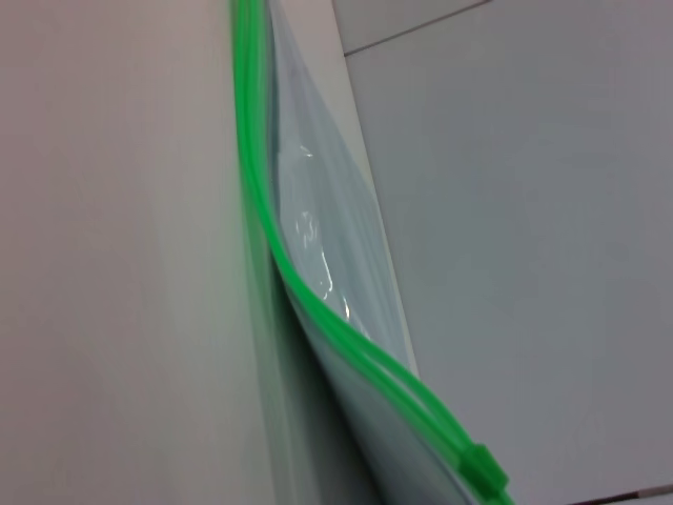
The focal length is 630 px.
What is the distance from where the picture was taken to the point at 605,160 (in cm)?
43.8

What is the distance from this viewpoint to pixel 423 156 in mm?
479

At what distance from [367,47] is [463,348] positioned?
0.245 m

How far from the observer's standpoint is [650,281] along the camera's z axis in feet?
1.388

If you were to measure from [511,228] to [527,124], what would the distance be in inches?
3.12

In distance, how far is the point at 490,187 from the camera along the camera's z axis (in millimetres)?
458

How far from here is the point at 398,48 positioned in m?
0.506

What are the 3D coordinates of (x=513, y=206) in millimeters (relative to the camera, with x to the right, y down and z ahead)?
(120, -33, 449)

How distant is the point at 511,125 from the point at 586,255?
109 mm

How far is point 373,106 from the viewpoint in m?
0.498

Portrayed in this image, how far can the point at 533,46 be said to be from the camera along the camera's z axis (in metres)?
0.478

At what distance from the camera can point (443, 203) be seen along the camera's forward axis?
465mm

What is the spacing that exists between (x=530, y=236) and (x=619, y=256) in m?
0.058

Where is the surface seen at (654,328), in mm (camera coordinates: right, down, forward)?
(205, 49, 423)
